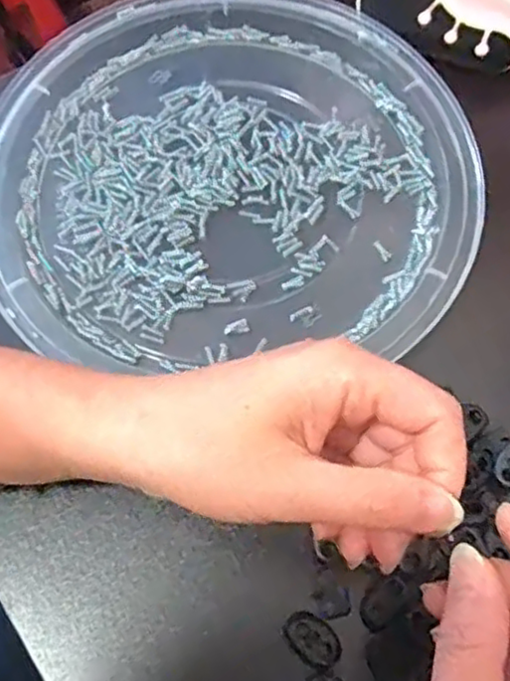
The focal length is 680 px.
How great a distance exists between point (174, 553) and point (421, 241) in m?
0.209

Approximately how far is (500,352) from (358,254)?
0.142 m

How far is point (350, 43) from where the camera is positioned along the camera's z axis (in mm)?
369

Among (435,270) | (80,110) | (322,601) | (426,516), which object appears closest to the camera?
(426,516)

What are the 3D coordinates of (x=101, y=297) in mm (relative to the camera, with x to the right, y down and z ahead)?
(-70, -20, 314)

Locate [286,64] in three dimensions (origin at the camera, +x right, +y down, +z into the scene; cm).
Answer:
(1.8, -15.1, 37.2)

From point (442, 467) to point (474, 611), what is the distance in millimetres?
43

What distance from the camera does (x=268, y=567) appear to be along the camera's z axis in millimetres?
370

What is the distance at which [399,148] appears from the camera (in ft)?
1.132

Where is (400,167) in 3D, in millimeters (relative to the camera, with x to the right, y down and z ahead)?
(73, -87, 340)

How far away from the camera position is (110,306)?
0.312 m

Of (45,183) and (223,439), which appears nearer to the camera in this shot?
(223,439)

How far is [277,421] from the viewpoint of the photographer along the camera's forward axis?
20.8cm

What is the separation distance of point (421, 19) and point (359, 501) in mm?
274

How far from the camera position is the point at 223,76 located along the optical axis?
36.6 centimetres

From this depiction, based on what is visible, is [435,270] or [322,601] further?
[435,270]

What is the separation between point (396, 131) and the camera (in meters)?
0.351

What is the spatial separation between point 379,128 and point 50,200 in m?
0.171

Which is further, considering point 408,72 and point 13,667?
point 13,667

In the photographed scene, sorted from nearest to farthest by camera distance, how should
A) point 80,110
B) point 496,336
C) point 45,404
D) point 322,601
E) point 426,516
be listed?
1. point 426,516
2. point 45,404
3. point 322,601
4. point 80,110
5. point 496,336

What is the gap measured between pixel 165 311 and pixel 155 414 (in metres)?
0.102

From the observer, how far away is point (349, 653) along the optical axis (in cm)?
25.9

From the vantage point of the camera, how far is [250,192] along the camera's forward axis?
13.18 inches
